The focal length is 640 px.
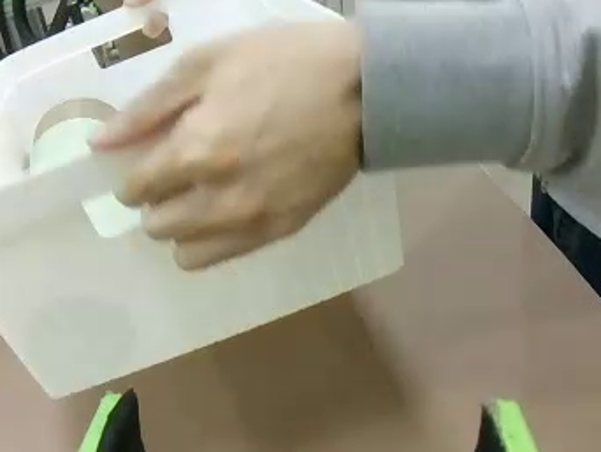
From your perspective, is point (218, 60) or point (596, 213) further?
point (596, 213)

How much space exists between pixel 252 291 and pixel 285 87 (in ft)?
0.546

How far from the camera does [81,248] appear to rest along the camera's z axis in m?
0.342

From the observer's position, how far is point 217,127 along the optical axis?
0.909ft

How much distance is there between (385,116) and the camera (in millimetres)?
275

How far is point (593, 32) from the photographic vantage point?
0.846 ft

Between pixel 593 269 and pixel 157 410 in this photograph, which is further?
pixel 593 269

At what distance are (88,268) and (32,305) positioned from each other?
4.5 cm

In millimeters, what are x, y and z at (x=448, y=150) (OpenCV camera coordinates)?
(69, -35, 287)

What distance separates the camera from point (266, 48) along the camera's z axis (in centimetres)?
28.5

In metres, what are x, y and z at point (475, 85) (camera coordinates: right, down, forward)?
(0.078, -0.062, 0.270)

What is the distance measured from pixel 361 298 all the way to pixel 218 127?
350 millimetres

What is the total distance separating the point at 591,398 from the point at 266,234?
338mm

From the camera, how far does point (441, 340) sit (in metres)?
0.543

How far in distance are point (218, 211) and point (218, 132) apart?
0.037 meters

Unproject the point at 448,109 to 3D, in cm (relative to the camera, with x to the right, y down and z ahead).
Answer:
(6.7, -5.1, 27.4)

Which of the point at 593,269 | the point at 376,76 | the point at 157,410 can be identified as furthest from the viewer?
the point at 593,269

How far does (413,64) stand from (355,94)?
3.0cm

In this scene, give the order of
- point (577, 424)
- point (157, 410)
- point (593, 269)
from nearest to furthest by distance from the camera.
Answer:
1. point (577, 424)
2. point (157, 410)
3. point (593, 269)

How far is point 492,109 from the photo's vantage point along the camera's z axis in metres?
0.274

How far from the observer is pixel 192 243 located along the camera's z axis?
0.304 m

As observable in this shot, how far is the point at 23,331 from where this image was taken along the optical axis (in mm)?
363

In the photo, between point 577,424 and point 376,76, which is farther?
point 577,424
